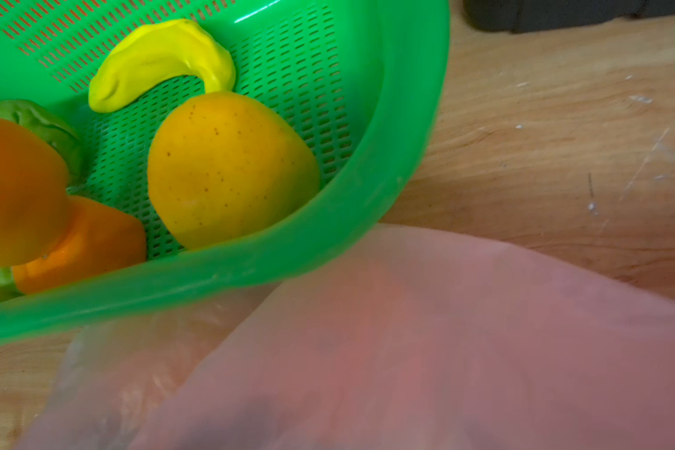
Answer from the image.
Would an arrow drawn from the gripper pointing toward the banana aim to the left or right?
left
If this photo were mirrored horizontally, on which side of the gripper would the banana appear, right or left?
right
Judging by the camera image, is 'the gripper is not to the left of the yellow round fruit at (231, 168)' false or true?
true
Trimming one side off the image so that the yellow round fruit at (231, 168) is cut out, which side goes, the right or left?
left
